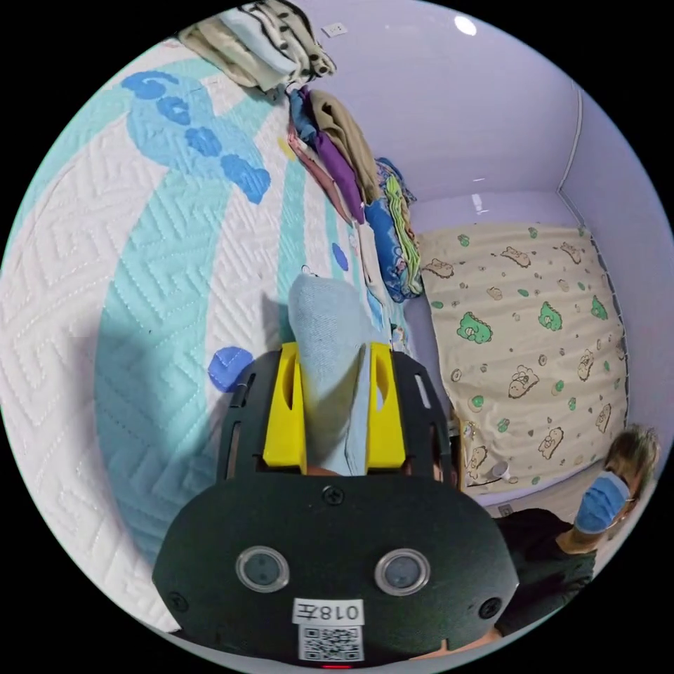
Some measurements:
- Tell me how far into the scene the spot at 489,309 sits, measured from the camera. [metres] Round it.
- about 1.22 m
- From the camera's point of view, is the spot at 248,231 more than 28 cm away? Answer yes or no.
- no
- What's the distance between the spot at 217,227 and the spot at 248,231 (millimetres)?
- about 44 mm
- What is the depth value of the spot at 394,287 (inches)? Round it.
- about 50 in
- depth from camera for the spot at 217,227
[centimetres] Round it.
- about 14 cm
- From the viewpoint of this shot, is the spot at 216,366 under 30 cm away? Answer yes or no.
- yes
